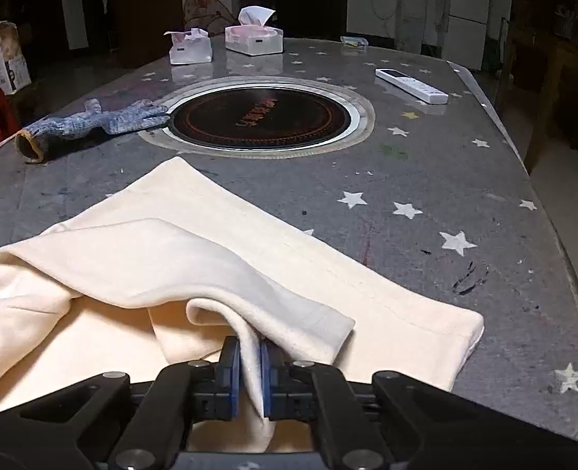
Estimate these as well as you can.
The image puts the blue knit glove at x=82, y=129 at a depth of 38.2cm.
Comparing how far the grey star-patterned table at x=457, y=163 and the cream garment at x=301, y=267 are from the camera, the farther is the grey star-patterned table.
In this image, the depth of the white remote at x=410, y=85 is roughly 57.9cm.
